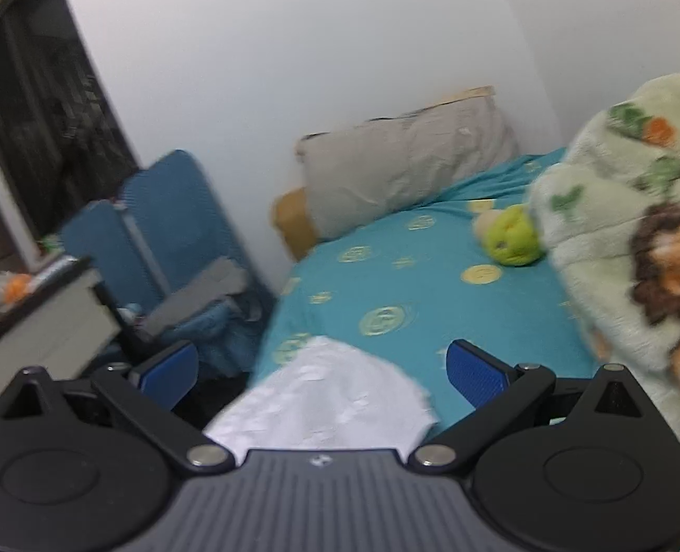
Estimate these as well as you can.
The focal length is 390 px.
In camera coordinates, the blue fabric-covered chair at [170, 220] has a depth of 56.3 in.
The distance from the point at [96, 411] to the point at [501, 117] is 51.0 in.
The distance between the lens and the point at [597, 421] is 2.4 in.
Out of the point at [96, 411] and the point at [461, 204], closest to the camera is the point at [96, 411].
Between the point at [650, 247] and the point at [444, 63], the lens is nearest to the point at [650, 247].
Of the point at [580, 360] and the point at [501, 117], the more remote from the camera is the point at [501, 117].
